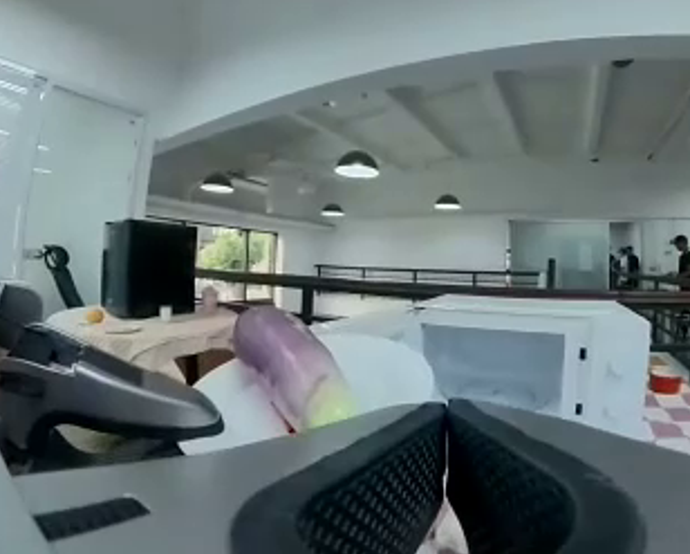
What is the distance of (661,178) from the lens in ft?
11.712

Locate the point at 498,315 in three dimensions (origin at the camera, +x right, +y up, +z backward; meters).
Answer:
(0.273, -0.076, -0.571)

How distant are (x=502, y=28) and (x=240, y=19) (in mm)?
2304

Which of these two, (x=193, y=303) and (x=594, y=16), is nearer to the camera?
(x=594, y=16)

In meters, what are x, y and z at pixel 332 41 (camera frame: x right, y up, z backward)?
(-0.159, 1.472, -1.896)

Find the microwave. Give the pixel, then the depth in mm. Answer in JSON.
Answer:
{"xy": [536, 351], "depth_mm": 570}

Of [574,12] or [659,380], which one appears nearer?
[659,380]

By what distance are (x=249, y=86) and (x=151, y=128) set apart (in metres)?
1.340

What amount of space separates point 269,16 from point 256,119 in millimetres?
832

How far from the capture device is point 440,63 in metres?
1.516

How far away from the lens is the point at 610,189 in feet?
13.341

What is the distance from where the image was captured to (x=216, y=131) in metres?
2.780

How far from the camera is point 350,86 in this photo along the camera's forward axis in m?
1.889

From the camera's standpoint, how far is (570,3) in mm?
1062

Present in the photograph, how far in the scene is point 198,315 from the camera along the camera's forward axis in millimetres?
1858

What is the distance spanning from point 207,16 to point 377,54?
2321 mm

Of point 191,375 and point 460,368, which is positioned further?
point 191,375

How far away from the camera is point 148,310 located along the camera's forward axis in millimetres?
1702
